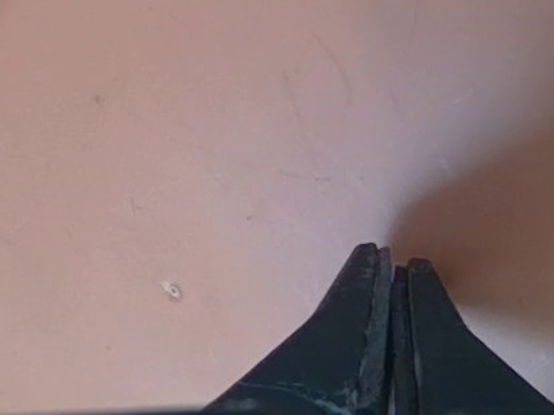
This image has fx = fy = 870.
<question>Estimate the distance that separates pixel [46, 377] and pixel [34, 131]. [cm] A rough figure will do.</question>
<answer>6</answer>
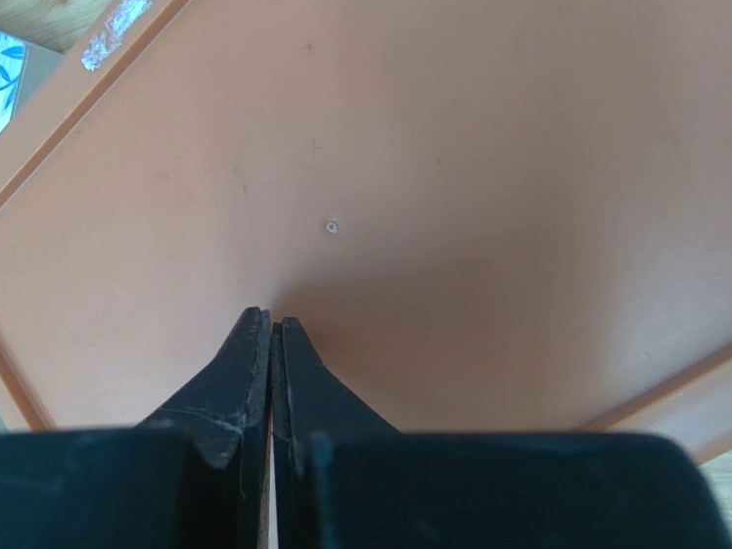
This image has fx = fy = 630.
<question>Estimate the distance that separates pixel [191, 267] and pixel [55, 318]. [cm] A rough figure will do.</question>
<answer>5</answer>
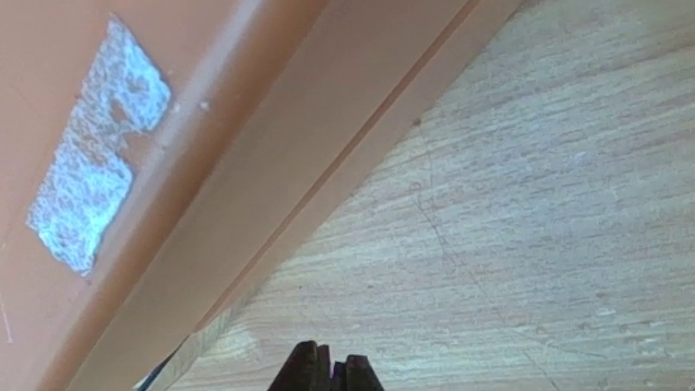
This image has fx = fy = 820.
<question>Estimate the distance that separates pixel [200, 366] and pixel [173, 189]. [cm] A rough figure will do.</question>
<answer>27</answer>
